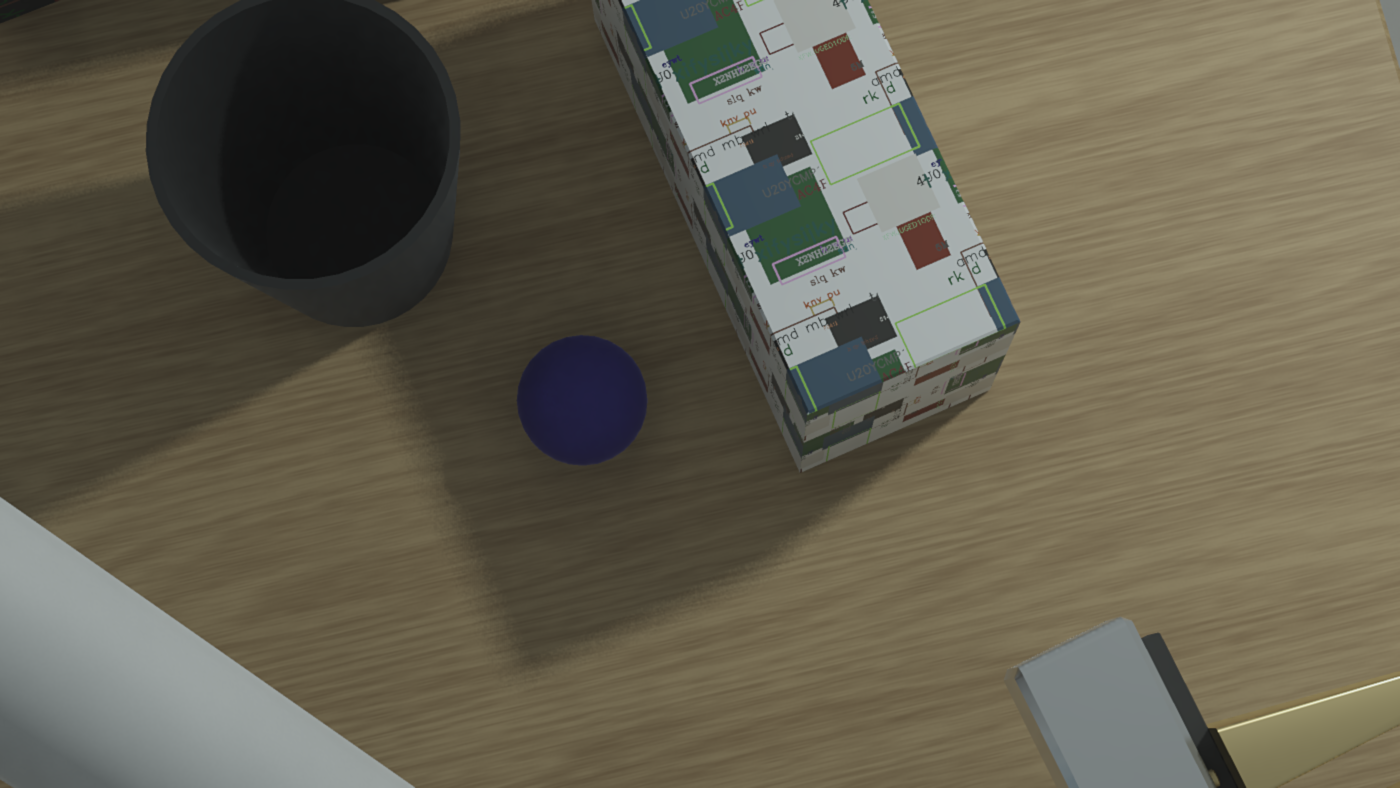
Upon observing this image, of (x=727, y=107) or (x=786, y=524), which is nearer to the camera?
(x=727, y=107)

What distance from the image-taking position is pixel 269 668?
851 mm

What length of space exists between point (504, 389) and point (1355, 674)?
0.906 feet

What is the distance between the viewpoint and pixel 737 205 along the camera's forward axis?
30.51 inches

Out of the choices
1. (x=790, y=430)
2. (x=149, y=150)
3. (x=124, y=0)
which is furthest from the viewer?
(x=124, y=0)

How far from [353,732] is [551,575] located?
77 mm

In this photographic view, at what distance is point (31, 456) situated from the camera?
86.5 centimetres

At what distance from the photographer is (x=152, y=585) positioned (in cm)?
85.7

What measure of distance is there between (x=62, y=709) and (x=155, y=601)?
0.911 feet

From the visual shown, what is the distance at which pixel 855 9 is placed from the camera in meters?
0.785

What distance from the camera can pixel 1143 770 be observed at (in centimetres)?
72.2

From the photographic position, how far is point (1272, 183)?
876 millimetres

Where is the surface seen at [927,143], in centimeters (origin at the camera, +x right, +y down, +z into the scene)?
(6.4, -7.0, 77.8)

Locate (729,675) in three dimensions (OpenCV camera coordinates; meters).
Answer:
(0.009, 0.086, 0.849)

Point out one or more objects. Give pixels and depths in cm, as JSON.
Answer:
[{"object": "ball", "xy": [582, 400], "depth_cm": 82.6}]

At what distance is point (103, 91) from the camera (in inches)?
34.95

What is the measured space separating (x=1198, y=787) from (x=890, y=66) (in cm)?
21.8

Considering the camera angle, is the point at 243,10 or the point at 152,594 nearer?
the point at 243,10
